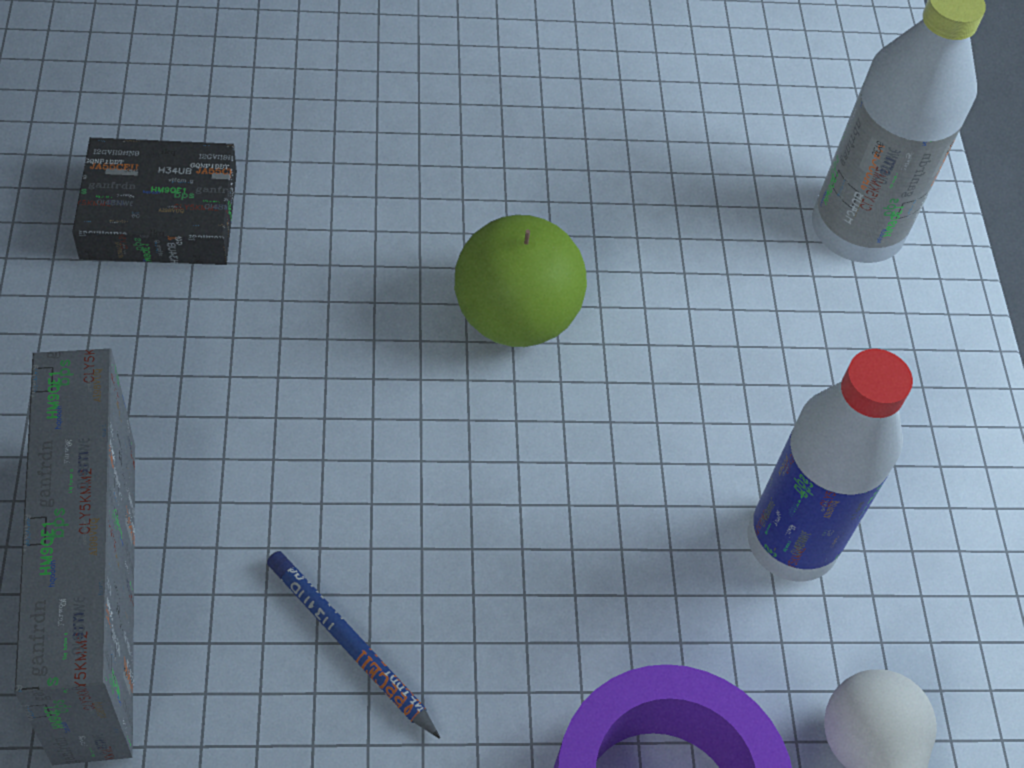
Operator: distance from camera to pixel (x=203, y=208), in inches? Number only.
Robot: 34.4
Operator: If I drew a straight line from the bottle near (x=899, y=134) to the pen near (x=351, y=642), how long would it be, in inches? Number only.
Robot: 16.2
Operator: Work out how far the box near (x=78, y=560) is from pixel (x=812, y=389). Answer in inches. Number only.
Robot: 17.0
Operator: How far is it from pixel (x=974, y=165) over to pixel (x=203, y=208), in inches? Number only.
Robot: 47.8
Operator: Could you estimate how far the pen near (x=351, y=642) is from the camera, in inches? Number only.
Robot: 29.6
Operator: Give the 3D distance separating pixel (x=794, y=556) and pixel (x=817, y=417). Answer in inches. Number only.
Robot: 4.1
